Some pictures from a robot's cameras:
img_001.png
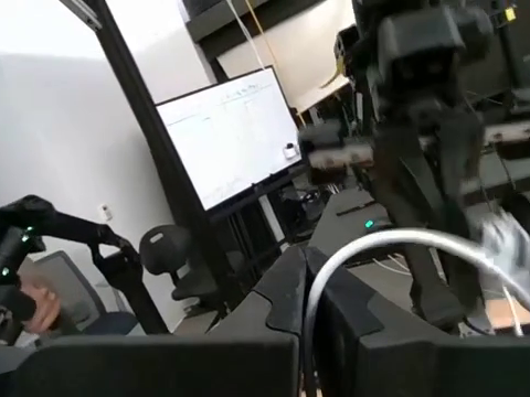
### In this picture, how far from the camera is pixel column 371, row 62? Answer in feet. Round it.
1 ft

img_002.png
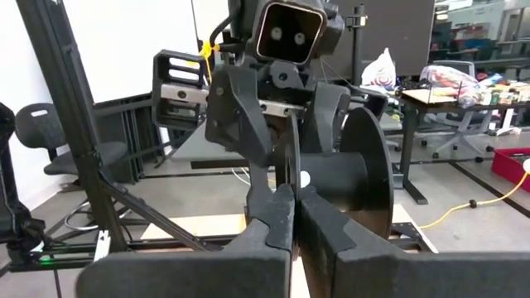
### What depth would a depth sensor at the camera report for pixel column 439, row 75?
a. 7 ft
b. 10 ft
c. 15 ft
a

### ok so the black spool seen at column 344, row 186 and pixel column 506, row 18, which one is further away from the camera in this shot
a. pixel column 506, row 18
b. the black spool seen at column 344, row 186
a

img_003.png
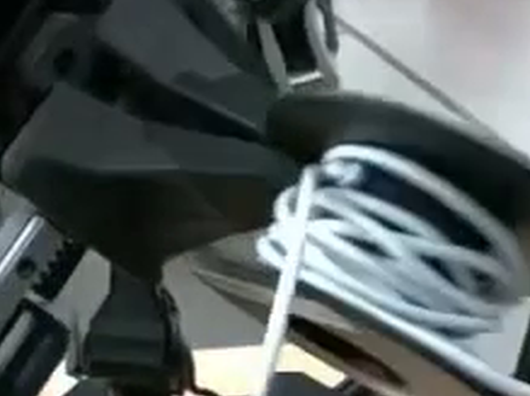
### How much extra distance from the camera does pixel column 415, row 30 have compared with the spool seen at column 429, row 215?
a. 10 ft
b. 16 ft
b

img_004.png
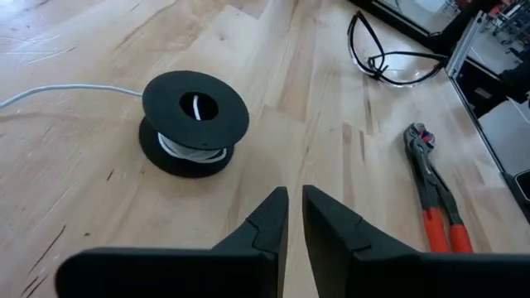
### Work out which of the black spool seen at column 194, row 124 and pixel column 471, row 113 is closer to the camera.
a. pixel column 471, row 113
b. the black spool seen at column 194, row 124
b

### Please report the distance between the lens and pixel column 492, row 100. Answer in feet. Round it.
2 ft

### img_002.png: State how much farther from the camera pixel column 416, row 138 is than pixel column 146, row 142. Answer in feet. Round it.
2 ft

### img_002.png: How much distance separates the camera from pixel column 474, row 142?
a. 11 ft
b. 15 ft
a

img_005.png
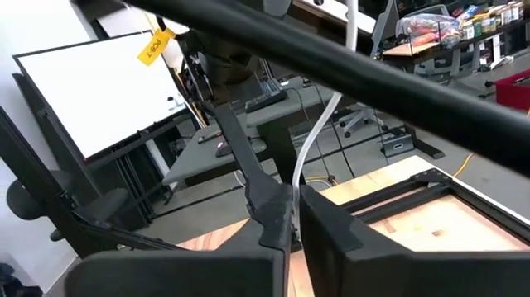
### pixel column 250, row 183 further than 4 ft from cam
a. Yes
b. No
b

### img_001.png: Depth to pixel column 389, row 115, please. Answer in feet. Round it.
1 ft

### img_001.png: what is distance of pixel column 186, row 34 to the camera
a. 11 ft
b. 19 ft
a

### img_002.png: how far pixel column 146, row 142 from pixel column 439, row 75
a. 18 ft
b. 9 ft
b

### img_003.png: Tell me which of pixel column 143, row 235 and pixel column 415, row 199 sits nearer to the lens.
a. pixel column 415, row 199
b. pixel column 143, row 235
a

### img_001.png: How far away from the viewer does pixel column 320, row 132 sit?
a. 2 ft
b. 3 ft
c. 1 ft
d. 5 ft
c

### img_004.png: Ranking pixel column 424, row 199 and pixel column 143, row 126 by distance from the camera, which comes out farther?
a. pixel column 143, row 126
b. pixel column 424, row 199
b

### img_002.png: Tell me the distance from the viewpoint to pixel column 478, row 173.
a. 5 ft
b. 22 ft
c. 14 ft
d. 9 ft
d

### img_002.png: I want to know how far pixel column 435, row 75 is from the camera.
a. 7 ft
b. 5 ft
a

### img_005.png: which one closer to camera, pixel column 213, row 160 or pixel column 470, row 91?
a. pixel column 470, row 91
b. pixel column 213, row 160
b

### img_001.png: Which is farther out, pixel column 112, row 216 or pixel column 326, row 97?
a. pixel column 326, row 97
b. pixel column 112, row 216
a

